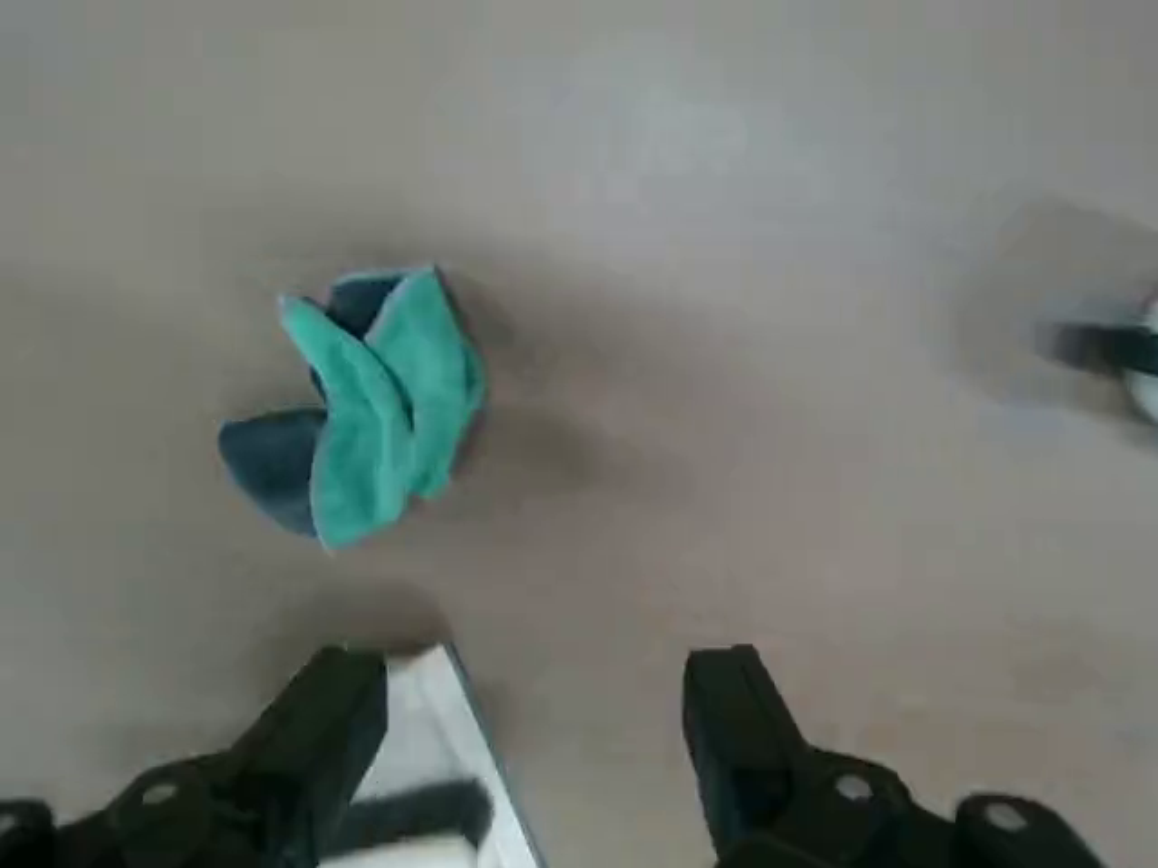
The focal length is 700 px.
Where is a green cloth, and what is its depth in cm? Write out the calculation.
Pixel: (404, 387)
Edge pixels: (328, 419), (484, 387)
Size in the image = √((484 - 328)² + (419 - 387)²) = 159 px
True size ≈ 7.5 cm
Depth = focal length · true size / size in the image = 700 · 7.5 / 159 = 33.0 cm
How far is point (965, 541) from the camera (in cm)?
38.0
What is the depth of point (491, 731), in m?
0.426
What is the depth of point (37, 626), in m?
0.406
